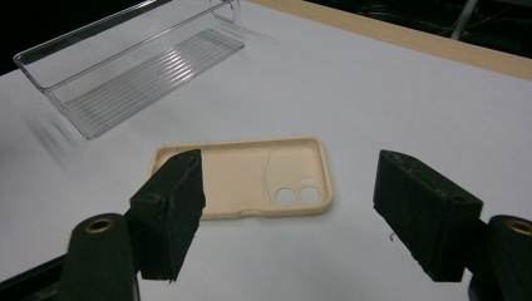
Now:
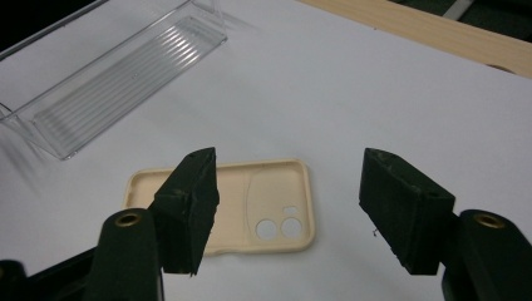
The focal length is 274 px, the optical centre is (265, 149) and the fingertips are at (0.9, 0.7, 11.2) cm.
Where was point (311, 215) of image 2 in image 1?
[328, 183]
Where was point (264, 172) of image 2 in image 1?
[281, 149]
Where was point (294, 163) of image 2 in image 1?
[310, 141]
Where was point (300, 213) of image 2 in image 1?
[317, 183]
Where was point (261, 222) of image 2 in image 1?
[280, 190]
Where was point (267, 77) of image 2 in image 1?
[283, 75]
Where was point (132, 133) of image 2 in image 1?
[156, 118]
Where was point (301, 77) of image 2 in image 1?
[314, 76]
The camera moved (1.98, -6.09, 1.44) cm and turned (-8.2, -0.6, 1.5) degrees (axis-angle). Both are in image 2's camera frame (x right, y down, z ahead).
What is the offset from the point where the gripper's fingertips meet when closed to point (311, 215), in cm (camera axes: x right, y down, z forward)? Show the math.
Match in image 1: (328, 183)
Lens distortion: small
Without the rotation = (328, 183) rotated by (8.2, 0.6, -1.5) degrees = (331, 142)
Shift in y = 142 - 215 = -73 px
Pixels from centre = 142 - 149 = -7 px
Depth = (focal length * move down - pixels from centre * move ahead) / shift = (274 * (-6.09) - (-7) * 1.44) / (-73) = (-1668.66 - (-10.08)) / (-73) = -1658.58 / (-73) = 22.7 cm
Right of the camera = (x - centre x) * depth / focal length = (311 - 265) * 22.7 / 274 = 3.8 cm
Down from the camera = (y - centre y) * depth / focal length = (215 - 149) * 22.7 / 274 = 5.5 cm
Offset = (right, down, depth) - fingertips = (3.8, 5.5, 22.7) - (0.9, 0.7, 11.2) = (2.9, 4.8, 11.5) cm
Would closing now pinch that exact spot? no
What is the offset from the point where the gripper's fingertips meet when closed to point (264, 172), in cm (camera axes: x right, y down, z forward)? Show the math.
Match in image 1: (281, 149)
Lens distortion: small
Without the rotation = (281, 149) rotated by (8.2, 0.6, -1.5) degrees = (284, 109)
Shift in y = 109 - 172 = -63 px
Pixels from centre = 109 - 149 = -40 px
Depth = (focal length * move down - pixels from centre * move ahead) / shift = (274 * (-6.09) - (-40) * 1.44) / (-63) = (-1668.66 - (-57.6)) / (-63) = -1611.06 / (-63) = 25.6 cm
Right of the camera = (x - centre x) * depth / focal length = (264 - 265) * 25.6 / 274 = -0.1 cm
Down from the camera = (y - centre y) * depth / focal length = (172 - 149) * 25.6 / 274 = 2.1 cm
Offset = (right, down, depth) - fingertips = (-0.1, 2.1, 25.6) - (0.9, 0.7, 11.2) = (-1.0, 1.4, 14.4) cm
Would closing now pinch that exact spot? no
